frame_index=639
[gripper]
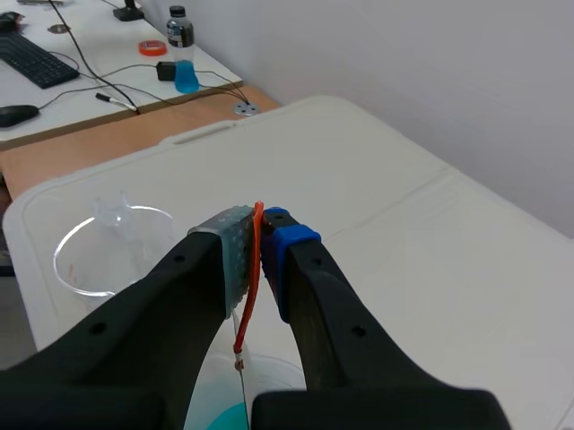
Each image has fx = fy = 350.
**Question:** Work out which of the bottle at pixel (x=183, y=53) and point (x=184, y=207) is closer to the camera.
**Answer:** Point (x=184, y=207)

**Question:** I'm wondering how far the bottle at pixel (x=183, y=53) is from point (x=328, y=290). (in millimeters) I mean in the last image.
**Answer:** 1037 millimetres

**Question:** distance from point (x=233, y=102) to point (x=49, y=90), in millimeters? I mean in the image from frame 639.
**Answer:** 510 millimetres

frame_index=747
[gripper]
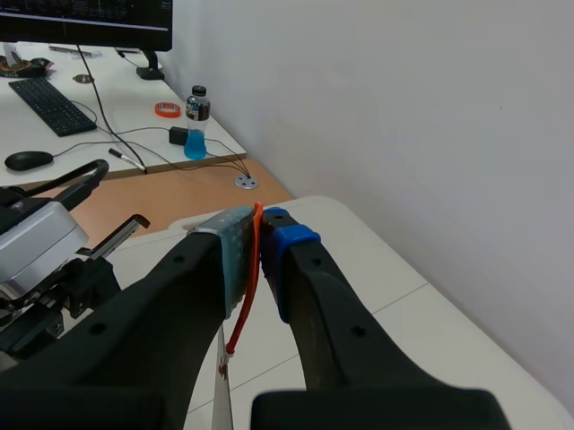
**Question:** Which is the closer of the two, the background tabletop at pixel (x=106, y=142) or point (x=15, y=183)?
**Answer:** Point (x=15, y=183)

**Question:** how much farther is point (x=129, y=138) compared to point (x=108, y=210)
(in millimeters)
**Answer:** 248 millimetres

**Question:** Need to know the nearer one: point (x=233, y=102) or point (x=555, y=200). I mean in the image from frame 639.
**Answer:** Point (x=555, y=200)

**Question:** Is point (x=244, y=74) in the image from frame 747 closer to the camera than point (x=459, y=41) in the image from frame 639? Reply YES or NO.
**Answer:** NO

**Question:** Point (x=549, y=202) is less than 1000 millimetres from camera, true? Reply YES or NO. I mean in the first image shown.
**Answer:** YES

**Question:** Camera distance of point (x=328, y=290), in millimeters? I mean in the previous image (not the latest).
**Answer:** 77 millimetres

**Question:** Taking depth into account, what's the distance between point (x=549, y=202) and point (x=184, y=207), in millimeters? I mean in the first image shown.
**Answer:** 561 millimetres

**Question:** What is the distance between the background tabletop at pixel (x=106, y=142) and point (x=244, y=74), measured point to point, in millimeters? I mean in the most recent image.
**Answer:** 475 millimetres

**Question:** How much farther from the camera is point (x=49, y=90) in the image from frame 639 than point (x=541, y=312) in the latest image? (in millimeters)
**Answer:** 383 millimetres

